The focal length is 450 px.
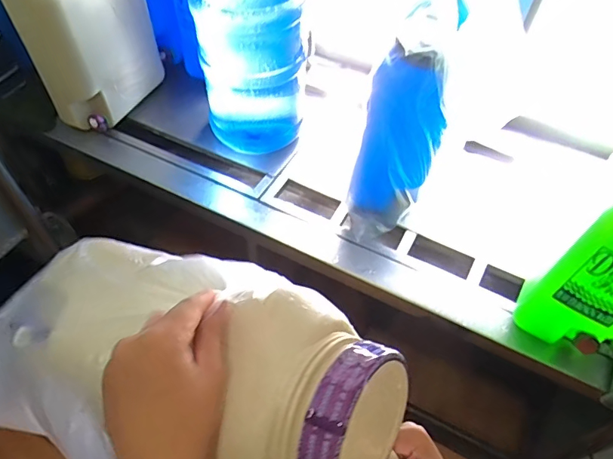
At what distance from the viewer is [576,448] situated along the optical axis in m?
1.18

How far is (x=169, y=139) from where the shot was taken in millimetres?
1376

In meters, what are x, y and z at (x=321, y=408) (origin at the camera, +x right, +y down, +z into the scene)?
(0.010, 0.116, 0.275)

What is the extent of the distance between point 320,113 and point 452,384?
3.641 ft

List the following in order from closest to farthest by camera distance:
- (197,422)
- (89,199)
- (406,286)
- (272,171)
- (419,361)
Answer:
(197,422) → (406,286) → (272,171) → (419,361) → (89,199)

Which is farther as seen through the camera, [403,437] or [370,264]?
[370,264]

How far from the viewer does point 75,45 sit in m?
1.14

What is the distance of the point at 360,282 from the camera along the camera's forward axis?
3.466 feet

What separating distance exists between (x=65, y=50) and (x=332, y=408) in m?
1.19

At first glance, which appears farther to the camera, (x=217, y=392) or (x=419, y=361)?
(x=419, y=361)

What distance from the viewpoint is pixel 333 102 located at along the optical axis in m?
1.56

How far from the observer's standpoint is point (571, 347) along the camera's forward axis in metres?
0.96

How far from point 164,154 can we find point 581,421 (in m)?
1.38

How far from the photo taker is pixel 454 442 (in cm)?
149.7

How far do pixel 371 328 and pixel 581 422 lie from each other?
0.76 meters

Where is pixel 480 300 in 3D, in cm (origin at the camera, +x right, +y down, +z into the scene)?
(39.8, 16.9, 102.1)

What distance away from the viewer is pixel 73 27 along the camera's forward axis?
3.643ft

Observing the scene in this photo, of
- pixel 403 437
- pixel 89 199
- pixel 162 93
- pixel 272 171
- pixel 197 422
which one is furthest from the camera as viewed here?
pixel 89 199

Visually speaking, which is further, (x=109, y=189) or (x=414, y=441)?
(x=109, y=189)

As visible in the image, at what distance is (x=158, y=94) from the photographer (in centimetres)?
148.6

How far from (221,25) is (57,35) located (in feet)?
1.35

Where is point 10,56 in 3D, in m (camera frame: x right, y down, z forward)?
(-0.921, -0.526, 1.461)

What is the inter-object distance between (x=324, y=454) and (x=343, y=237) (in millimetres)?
869
